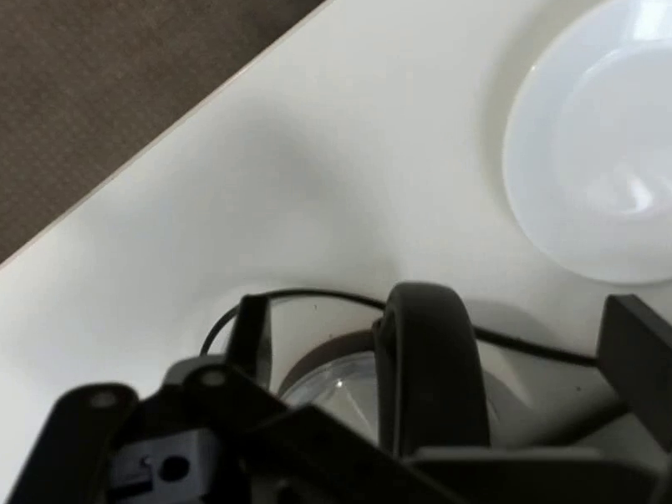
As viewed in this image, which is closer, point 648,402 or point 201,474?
point 201,474

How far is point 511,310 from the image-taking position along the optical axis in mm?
398

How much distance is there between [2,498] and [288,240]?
0.299 metres

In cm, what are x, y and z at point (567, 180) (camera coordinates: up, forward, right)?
(4.1, 36.0, 13.4)

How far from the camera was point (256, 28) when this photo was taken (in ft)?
3.398

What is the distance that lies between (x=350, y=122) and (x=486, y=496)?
0.285 metres

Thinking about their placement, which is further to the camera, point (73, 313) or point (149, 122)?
point (149, 122)

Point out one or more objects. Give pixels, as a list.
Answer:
- handle (432, 380)

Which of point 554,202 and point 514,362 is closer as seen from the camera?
point 554,202

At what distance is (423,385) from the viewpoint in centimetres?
25.4

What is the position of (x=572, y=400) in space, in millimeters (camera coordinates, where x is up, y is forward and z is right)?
(-102, 423, 161)

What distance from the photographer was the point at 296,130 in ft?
1.156

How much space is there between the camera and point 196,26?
1.032 metres

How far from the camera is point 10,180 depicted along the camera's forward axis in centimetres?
113.4

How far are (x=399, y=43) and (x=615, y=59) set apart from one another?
0.116 meters

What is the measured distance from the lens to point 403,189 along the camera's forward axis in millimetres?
368

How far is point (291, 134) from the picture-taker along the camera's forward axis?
353 mm

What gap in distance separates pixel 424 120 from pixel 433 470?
0.283 metres
